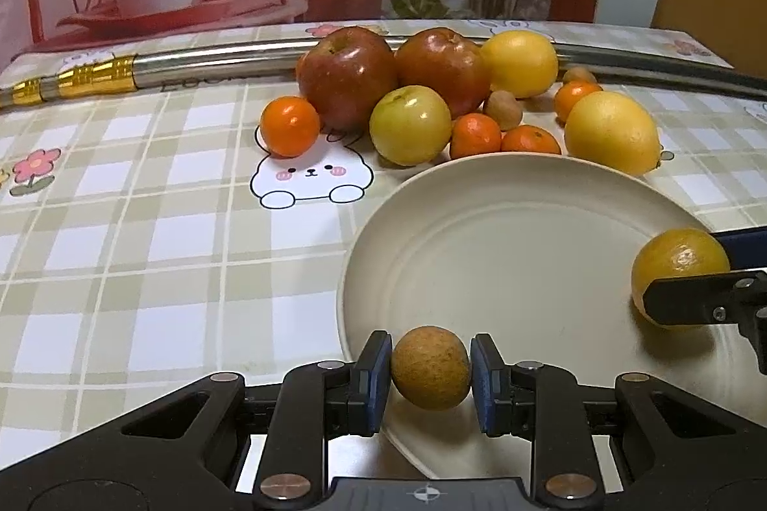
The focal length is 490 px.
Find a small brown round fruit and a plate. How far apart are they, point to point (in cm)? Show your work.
Small brown round fruit: at (428, 358), depth ≈ 13.8 cm
Plate: at (518, 248), depth ≈ 23.5 cm
Gap across the image ≈ 5.3 cm
Depth gap = 23.5 - 13.8 = 9.7 cm
Total distance = sqrt(gap across the image^2 + depth gap^2) = sqrt(5.3^2 + 9.7^2) = 11.1 cm
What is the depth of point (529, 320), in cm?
20.6
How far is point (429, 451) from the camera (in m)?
0.152
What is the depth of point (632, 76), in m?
0.412
